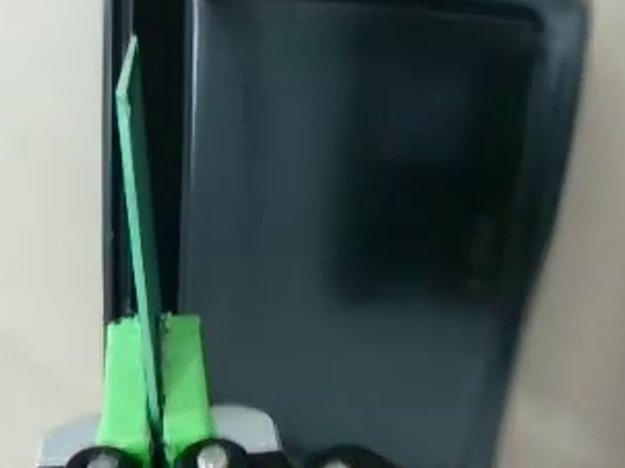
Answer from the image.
Please determine whether point [36, 437] is closer to the camera than point [578, 52].
No
What's the distance from my viewpoint to point [439, 127]? Roughly is fine. Reply in plain English.
Maybe 205 millimetres.
Please tell me whether point [199, 117] or point [431, 83] is farther from the camera. Reply in plain English.
Point [199, 117] is the farther one.
